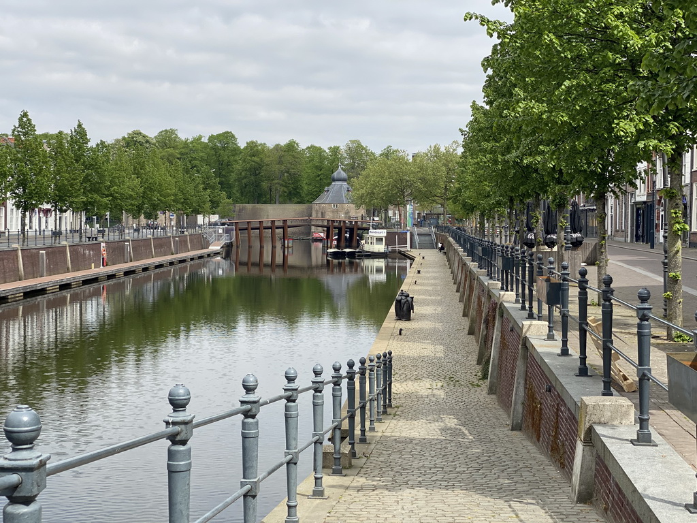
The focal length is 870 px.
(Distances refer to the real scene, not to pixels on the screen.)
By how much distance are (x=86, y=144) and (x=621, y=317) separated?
168 feet

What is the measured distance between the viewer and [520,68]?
1593cm

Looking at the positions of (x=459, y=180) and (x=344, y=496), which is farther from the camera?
(x=459, y=180)

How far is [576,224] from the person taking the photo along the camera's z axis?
33.1 m

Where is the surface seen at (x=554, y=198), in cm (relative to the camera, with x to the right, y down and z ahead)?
(486, -149, 2067)

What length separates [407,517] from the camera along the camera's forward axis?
7.22m

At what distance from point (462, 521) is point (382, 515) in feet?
2.48

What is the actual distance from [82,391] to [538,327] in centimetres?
1303

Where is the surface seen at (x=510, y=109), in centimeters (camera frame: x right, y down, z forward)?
(294, -275, 1591)

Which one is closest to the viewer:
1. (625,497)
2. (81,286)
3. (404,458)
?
(625,497)

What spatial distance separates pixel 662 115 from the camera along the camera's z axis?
13609 millimetres

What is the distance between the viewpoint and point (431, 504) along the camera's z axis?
776 centimetres

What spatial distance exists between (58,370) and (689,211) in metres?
36.2

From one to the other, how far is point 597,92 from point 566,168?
88.1 inches

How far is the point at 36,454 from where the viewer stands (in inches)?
103

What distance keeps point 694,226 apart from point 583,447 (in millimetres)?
44087

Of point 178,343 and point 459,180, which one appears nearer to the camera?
point 178,343

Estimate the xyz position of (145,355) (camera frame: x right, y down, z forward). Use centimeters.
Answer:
(-625, 290, 2691)

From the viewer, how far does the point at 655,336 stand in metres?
14.0

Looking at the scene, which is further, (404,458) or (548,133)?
(548,133)

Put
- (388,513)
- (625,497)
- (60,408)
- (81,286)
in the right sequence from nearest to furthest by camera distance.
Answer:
(625,497)
(388,513)
(60,408)
(81,286)

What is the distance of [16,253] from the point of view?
41594 mm

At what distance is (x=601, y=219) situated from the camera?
19938 mm
